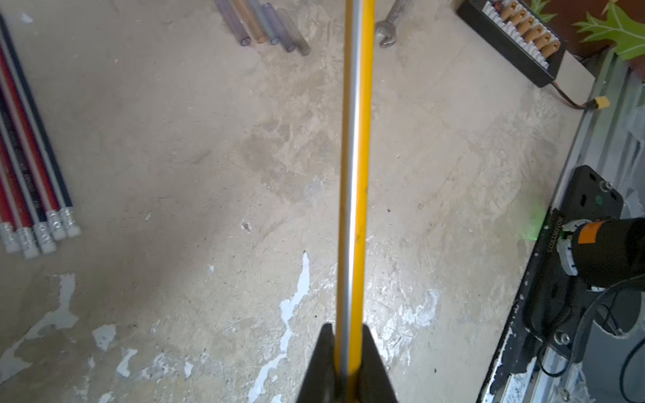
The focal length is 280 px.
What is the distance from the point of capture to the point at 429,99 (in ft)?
0.948

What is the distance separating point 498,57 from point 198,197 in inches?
14.43

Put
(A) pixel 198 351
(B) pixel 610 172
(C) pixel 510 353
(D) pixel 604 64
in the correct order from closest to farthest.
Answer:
(A) pixel 198 351
(C) pixel 510 353
(B) pixel 610 172
(D) pixel 604 64

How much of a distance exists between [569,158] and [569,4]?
8.93 inches

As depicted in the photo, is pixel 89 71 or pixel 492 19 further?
pixel 492 19

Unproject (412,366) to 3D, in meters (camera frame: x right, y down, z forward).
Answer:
(0.079, 0.133, 0.243)

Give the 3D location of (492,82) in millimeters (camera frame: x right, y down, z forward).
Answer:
(205, -135, 311)

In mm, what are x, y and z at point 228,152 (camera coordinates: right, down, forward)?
(-78, -39, 240)

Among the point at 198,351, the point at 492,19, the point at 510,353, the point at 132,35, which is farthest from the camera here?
the point at 492,19

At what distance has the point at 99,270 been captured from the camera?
0.693 ft

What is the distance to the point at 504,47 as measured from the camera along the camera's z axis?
31.2 cm

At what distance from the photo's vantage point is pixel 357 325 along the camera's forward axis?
0.067 meters

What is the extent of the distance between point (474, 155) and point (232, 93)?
25.4 cm

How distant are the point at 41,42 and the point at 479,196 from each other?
0.403 metres

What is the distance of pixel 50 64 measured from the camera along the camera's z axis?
0.225m

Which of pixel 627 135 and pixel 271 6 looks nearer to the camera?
pixel 271 6

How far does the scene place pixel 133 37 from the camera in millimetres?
239

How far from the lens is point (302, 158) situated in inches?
9.90

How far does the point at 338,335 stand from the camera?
6.8cm

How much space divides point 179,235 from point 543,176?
0.381m

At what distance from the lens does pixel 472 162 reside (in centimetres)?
28.7

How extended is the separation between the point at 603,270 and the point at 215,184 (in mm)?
360
